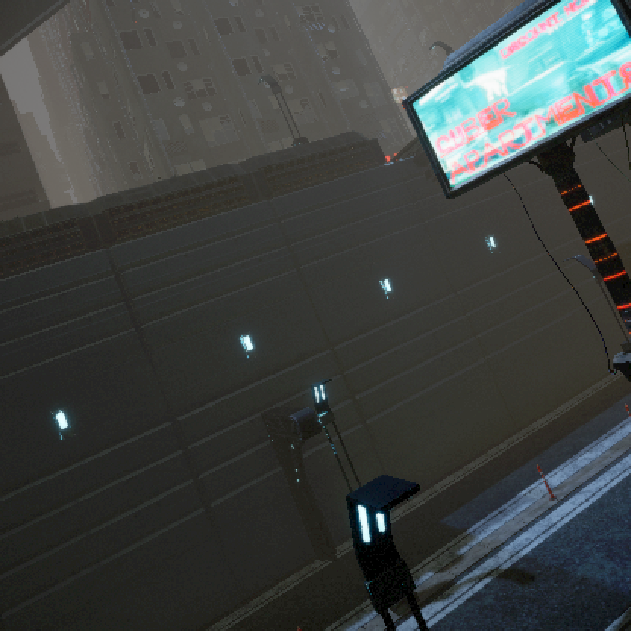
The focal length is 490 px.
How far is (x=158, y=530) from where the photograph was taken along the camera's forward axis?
48.8 feet

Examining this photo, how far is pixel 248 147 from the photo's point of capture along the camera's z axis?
29.6m

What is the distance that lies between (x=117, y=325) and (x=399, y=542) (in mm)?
10910

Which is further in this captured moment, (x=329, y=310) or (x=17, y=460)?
(x=329, y=310)

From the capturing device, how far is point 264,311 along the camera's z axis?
17201mm

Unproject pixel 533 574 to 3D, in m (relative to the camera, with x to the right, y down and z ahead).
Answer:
(4.79, 5.69, 11.59)

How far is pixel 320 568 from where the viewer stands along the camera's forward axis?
15672mm

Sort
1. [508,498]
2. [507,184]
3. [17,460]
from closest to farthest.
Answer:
[17,460] → [508,498] → [507,184]

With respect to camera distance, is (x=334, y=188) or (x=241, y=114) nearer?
(x=334, y=188)

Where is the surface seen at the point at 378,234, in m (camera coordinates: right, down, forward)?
(2.45, -3.27, 19.21)

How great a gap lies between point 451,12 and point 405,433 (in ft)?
214

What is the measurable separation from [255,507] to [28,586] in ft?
21.4

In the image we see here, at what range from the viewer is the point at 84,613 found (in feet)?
45.5

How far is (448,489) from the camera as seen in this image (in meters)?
17.5

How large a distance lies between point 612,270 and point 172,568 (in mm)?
14236

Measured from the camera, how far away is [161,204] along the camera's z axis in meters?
16.8

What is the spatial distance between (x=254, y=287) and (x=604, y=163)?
63.6 feet

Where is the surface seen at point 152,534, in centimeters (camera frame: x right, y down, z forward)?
(-489, 646, 1467)

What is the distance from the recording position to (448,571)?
12.9 meters

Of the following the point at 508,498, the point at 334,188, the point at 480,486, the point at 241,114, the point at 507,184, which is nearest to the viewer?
the point at 508,498

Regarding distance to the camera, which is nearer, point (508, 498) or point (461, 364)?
point (508, 498)

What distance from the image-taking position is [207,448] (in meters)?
15.6

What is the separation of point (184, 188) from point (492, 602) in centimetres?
1503
